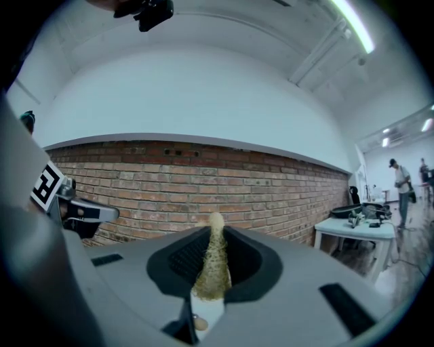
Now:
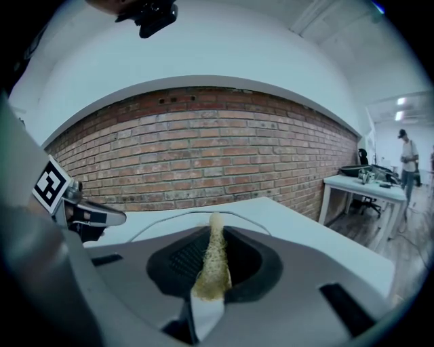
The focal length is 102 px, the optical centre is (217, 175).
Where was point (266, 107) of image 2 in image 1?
[262, 165]
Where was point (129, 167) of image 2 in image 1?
[127, 209]
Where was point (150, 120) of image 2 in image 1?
[153, 168]
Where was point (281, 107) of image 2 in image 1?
[276, 163]
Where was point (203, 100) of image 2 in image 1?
[205, 157]
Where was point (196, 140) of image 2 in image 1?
[195, 196]
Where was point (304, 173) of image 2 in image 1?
[295, 224]
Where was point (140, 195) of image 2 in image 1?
[134, 238]
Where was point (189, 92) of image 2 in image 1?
[193, 147]
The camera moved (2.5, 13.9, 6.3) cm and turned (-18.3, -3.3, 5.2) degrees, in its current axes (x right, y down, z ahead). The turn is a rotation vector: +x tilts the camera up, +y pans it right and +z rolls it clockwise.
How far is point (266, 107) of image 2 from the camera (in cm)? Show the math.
Same point in image 1: (262, 165)
Lens distortion: too large to triangulate
Depth by eye ~ 61.3 cm
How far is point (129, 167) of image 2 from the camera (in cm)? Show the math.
Same point in image 1: (127, 209)
Lens distortion: too large to triangulate
Depth by eye ~ 51.3 cm
